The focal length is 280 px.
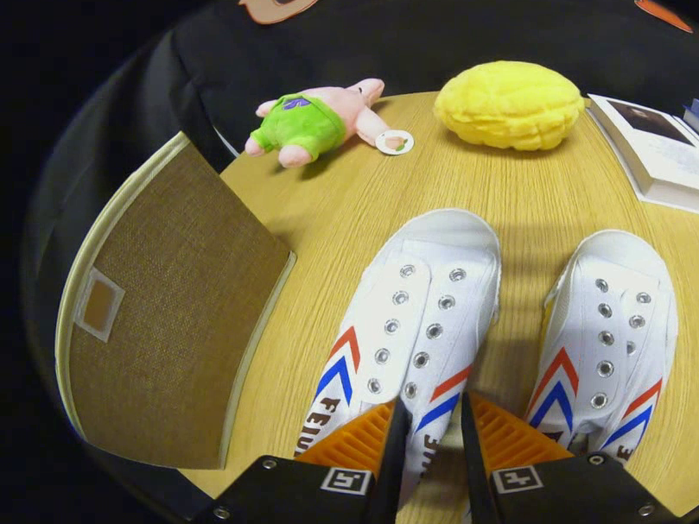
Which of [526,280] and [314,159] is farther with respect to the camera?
[314,159]

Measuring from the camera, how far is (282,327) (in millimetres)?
211

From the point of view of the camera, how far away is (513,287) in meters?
0.153

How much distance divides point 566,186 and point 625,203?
55 mm

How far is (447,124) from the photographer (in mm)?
226

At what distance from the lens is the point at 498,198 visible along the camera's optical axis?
0.637 ft

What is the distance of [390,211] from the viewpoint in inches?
9.18

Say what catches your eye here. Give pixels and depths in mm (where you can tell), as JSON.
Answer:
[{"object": "storage box", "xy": [168, 314]}, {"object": "yellow cushion", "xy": [511, 105], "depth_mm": 164}, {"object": "plush toy", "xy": [310, 120], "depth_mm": 276}]

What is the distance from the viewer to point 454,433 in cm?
12.0

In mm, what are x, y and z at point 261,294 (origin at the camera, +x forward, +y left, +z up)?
(211, 69, -27)

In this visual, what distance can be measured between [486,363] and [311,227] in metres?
0.198

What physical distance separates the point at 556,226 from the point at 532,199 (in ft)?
0.114

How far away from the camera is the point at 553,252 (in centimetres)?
15.1

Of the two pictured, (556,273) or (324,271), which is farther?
(324,271)

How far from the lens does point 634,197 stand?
0.138 metres

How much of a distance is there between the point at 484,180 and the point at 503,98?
8.6 centimetres

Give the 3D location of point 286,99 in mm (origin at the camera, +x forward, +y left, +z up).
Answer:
(279, 92, 217)
